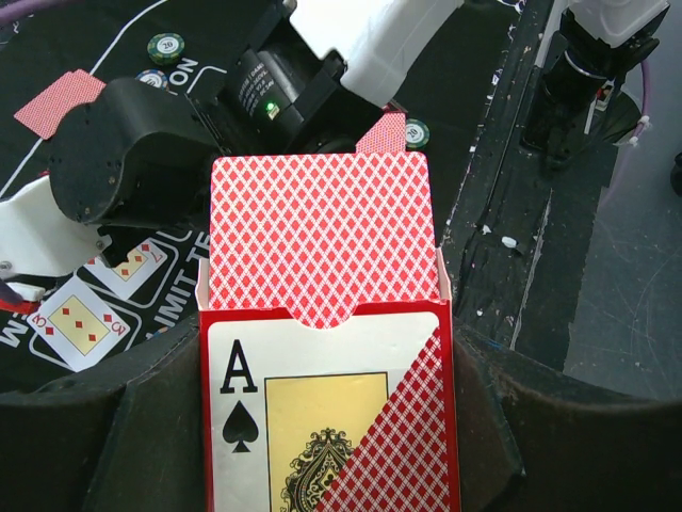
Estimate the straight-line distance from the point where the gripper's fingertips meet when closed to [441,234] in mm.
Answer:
342

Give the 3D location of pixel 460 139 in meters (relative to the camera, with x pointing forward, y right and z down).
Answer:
(0.506, 0.155, -0.146)

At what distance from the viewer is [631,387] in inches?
16.36

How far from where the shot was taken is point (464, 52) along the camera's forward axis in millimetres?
554

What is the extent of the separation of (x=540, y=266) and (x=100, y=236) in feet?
1.392

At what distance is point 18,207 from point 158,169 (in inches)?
3.91

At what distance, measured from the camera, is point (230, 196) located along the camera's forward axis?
118mm

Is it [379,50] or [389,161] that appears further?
[379,50]

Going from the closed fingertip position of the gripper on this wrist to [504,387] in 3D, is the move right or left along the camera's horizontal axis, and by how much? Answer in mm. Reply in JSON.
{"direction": "right", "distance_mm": 34}

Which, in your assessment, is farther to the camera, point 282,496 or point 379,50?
point 379,50

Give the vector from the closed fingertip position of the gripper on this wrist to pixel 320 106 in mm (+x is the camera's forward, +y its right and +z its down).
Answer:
(63, -5, -96)

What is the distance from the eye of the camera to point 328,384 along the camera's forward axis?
4.04 inches

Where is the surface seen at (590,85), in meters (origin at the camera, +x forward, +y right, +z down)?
(0.475, 0.297, -0.200)

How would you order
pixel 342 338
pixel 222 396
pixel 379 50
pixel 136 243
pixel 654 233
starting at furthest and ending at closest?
pixel 654 233
pixel 136 243
pixel 379 50
pixel 342 338
pixel 222 396

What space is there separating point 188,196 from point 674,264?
0.520 metres

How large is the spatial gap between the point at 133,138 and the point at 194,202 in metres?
0.056

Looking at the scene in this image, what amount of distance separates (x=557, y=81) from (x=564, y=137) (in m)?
0.066

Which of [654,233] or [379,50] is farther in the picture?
[654,233]

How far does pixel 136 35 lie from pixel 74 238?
1.333 ft

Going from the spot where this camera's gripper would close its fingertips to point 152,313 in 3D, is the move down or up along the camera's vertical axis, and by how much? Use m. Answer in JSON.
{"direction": "down", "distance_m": 0.036}

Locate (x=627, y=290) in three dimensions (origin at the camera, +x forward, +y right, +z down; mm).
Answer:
(450, 320, 34)

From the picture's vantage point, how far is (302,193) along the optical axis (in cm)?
11.9

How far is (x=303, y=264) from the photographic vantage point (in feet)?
0.371

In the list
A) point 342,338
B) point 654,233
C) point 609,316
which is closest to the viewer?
point 342,338

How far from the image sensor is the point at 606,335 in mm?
433

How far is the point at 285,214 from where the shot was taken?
0.117m

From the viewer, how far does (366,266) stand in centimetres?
11.3
